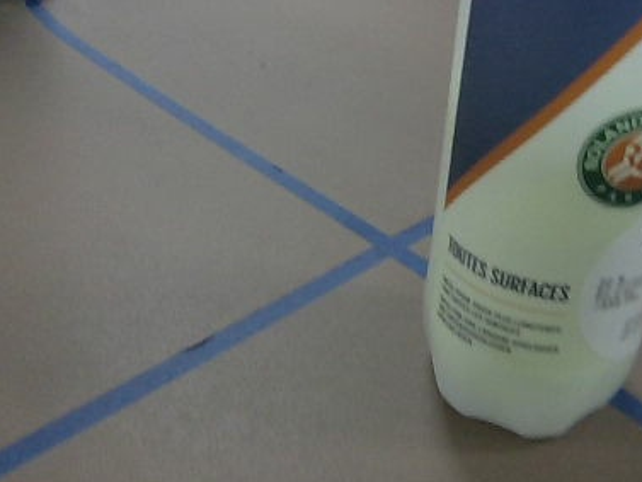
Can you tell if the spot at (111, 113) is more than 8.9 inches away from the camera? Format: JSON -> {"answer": true}
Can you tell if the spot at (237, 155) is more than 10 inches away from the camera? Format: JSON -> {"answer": true}
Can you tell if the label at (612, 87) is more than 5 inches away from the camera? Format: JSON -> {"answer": true}
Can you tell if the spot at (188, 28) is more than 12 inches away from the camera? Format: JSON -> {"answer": true}
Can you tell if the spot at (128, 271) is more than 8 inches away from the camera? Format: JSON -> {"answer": true}
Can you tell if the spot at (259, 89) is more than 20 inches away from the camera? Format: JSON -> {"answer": false}
